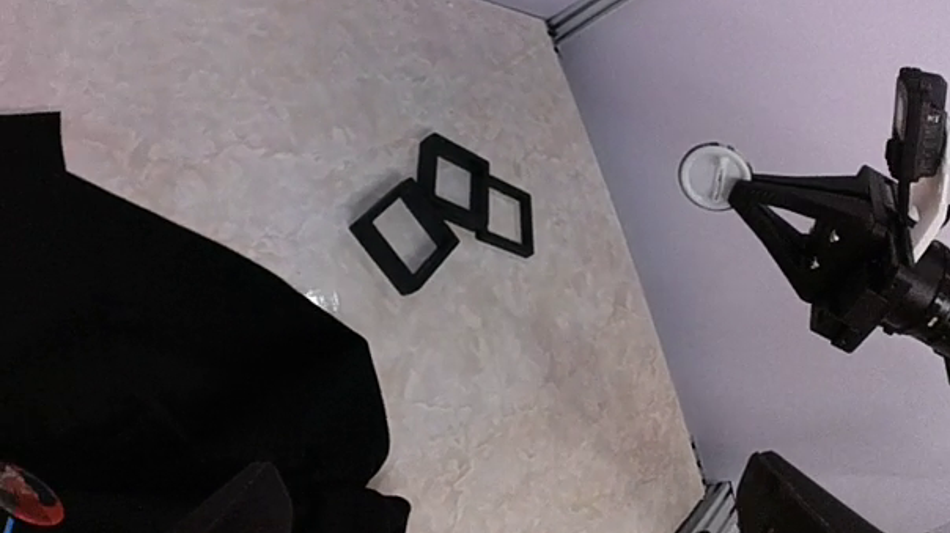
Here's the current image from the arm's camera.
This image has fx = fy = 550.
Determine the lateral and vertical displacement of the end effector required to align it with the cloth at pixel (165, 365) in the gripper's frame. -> 18.6 centimeters left, 9.8 centimeters down
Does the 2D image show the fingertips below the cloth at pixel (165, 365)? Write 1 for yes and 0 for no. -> 1
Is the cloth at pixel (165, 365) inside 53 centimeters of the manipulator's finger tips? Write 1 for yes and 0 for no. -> 1
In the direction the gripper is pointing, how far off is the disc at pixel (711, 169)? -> roughly 21.1 centimeters
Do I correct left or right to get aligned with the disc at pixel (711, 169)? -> right
